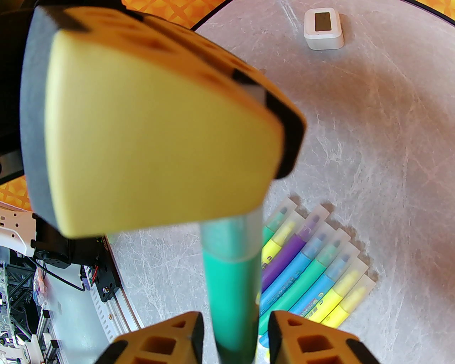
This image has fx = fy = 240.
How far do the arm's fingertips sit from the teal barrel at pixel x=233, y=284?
4.3 centimetres
